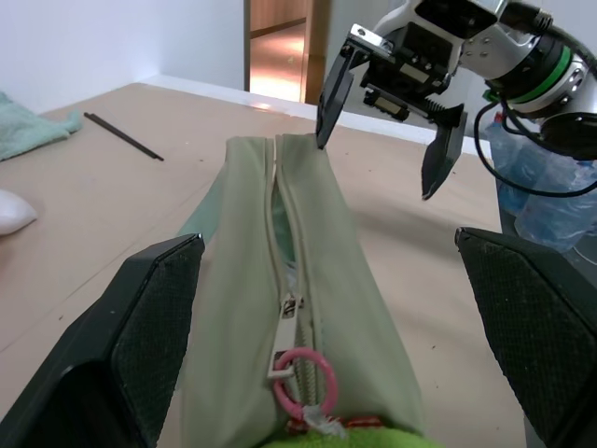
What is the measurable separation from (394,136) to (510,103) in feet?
1.187

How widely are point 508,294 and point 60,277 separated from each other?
14.64 inches

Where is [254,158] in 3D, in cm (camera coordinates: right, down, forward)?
(-3.7, -4.7, 26.6)

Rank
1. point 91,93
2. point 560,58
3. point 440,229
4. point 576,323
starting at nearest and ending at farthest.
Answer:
point 576,323 → point 560,58 → point 440,229 → point 91,93

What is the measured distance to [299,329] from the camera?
190 millimetres

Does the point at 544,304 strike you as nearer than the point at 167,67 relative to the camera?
Yes

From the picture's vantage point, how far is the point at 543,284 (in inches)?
2.66

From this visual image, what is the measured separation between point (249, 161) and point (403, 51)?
13.1 centimetres

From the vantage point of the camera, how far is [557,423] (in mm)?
64

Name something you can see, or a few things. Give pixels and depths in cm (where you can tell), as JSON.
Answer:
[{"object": "pink ring", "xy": [303, 372]}, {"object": "zipper", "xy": [285, 233], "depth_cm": 23.7}]

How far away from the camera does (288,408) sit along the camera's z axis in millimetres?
168

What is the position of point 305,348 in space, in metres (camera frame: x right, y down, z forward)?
(0.000, 0.062, 0.180)

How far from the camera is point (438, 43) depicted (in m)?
0.249

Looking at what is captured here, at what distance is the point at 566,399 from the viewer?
0.062 meters

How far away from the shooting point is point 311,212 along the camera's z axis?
0.245 metres

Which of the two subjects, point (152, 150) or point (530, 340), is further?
point (152, 150)

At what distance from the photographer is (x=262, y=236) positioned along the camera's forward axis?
0.234 m
